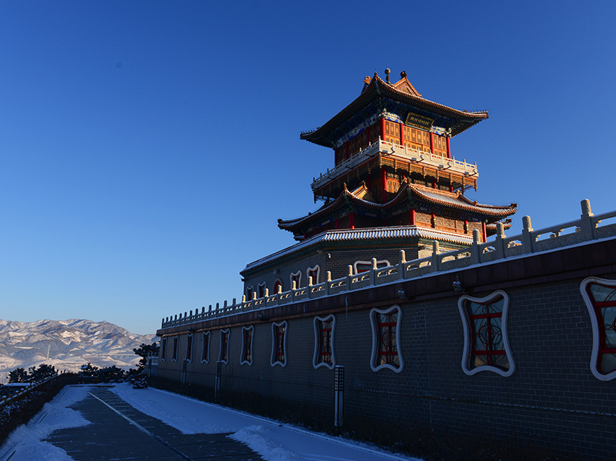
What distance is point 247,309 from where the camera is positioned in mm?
27470

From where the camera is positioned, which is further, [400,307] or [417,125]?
[417,125]

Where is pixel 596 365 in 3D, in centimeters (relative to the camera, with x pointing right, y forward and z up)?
(640, 1035, -300)

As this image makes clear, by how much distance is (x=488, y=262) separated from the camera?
13028 millimetres

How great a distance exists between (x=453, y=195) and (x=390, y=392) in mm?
20590

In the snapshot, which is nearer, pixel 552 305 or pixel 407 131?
pixel 552 305

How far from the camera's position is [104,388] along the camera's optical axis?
4025 cm

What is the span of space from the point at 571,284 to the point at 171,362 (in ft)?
119

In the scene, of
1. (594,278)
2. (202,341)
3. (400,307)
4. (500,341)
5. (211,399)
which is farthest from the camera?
(202,341)

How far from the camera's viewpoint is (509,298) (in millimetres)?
12453

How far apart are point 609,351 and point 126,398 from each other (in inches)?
1121

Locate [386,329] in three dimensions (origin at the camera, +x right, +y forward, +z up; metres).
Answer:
(2.84, 16.70, -3.60)

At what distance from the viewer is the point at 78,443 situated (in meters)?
14.4

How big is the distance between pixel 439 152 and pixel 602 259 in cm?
2613

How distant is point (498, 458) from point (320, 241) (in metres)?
16.8

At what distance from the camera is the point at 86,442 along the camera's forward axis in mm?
14582

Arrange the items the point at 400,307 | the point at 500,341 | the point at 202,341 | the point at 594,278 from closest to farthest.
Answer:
the point at 594,278 < the point at 500,341 < the point at 400,307 < the point at 202,341

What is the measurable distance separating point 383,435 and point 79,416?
47.6 feet

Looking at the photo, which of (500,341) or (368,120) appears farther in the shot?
(368,120)

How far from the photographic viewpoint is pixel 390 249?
2656cm

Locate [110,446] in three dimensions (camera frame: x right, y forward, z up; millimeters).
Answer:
(-6122, 14084, -6701)

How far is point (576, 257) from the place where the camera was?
1089cm

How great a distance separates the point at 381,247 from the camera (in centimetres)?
2664
